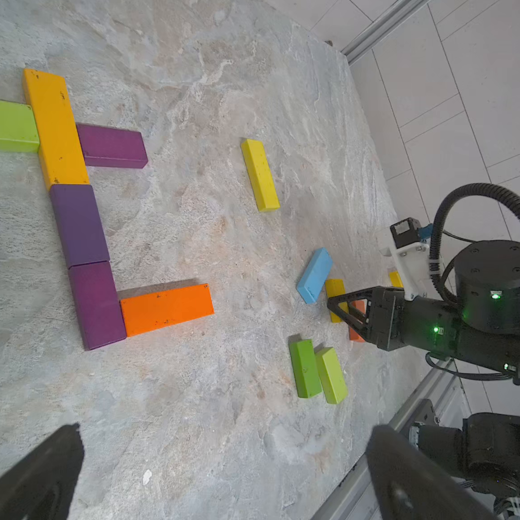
How broad is the purple block at 111,146? Give it in cm.
3.2 cm.

What would a ruler say the yellow block at 64,169 is, lengthwise?
Options: 8.7 cm | 13.9 cm | 5.5 cm | 3.4 cm
8.7 cm

Looking at this picture, how long is the purple block at 111,146?
Options: 10.2 cm | 5.4 cm | 19.1 cm | 2.9 cm
5.4 cm

distance from camera to the purple block at 111,146?
Options: 25.9 cm | 41.1 cm
25.9 cm

